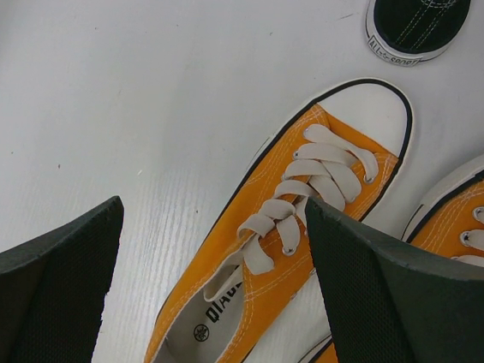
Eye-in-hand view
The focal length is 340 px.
**If the image were mirrored left-to-right, which side would the black canvas sneaker be on relative to the orange shoe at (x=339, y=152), left or right?**
left

**Would lifting the orange shoe straight up in the picture leave it on the left side of the image?**
no

**Which side of the image, left or right, is farther from the black canvas sneaker?**
left

**If a horizontal line sweeps down the photo from its top edge, which would it touch first, the orange shoe or the black canvas sneaker?**
the black canvas sneaker

